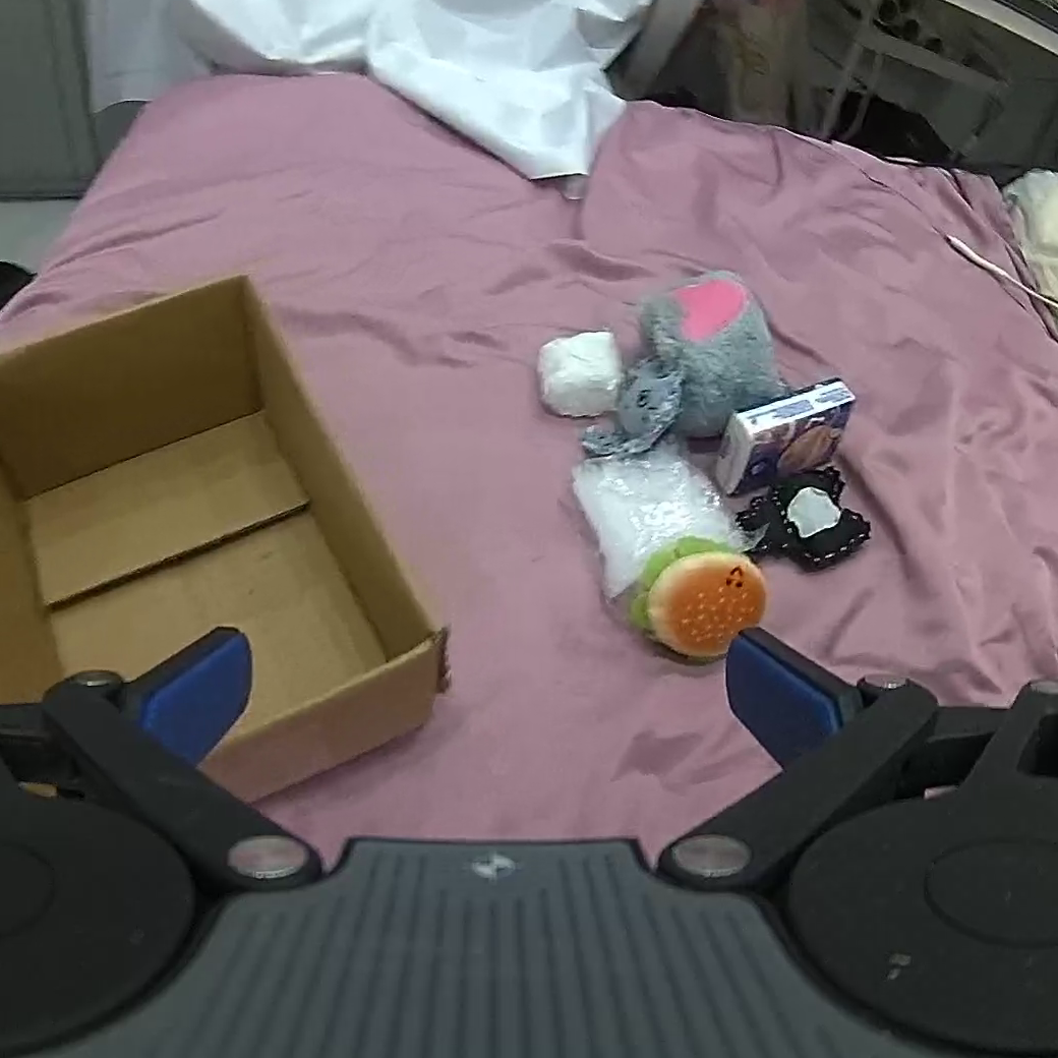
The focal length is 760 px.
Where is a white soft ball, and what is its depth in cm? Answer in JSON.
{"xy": [578, 374], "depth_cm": 39.8}
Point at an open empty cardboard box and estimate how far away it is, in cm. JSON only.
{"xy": [173, 528], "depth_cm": 34.2}
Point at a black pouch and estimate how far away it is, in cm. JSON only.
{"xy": [804, 523], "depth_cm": 35.8}
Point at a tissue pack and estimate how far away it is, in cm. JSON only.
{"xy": [787, 434], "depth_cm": 35.9}
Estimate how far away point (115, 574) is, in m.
0.324
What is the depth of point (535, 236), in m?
0.514
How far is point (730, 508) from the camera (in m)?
0.386
